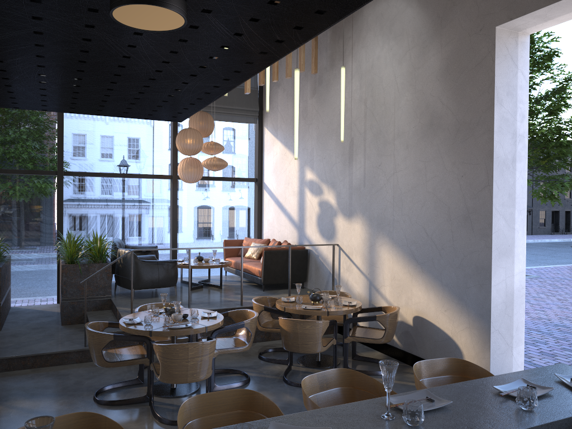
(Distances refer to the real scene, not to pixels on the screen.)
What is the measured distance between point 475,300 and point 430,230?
992mm

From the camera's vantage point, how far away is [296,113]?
555cm

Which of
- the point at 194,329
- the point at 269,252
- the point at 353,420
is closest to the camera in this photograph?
the point at 353,420

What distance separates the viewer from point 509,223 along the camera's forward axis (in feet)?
16.9

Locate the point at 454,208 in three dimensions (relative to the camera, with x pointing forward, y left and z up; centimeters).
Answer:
(554, -188, 7)

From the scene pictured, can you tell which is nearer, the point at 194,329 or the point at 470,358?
the point at 194,329

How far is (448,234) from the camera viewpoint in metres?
5.61

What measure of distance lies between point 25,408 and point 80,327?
99.9 inches

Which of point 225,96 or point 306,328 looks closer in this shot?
point 306,328

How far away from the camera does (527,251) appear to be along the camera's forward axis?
25.1 metres

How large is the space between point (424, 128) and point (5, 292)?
658 cm

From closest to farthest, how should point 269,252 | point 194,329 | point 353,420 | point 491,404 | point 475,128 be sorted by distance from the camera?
point 353,420, point 491,404, point 194,329, point 475,128, point 269,252

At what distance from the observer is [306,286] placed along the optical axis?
28.7 ft

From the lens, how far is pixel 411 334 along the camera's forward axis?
20.3 feet

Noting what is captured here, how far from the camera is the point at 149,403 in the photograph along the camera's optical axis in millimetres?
4857

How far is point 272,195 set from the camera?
398 inches

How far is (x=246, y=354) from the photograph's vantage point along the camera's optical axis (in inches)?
260

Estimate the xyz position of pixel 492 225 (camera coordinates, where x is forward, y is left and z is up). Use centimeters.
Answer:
(506, -211, -12)

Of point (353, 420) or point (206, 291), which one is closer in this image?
point (353, 420)

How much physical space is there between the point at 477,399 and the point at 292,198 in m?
7.15

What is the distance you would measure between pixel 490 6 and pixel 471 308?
3153 millimetres

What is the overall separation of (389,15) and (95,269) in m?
5.58

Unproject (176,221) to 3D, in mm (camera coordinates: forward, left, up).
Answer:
(9838, 2180, -139)
